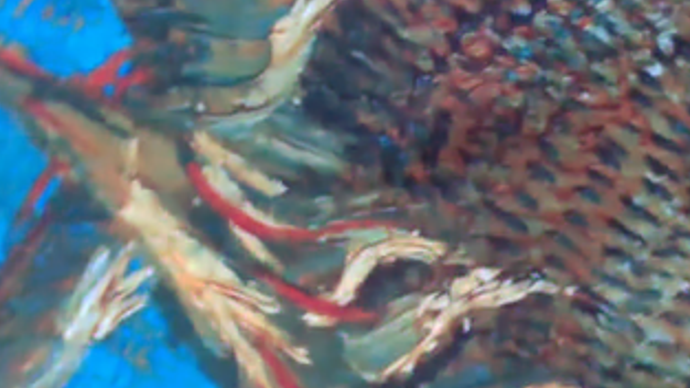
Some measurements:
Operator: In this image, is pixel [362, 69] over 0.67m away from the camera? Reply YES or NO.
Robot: NO.
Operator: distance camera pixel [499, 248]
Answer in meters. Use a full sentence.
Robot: Measured from the camera, pixel [499, 248] is 0.296m away.
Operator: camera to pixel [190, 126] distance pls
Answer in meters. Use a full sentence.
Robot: Pixel [190, 126] sits 0.302m from the camera.
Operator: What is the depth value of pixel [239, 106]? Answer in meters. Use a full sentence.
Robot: Pixel [239, 106] lies at roughly 0.300m from the camera.
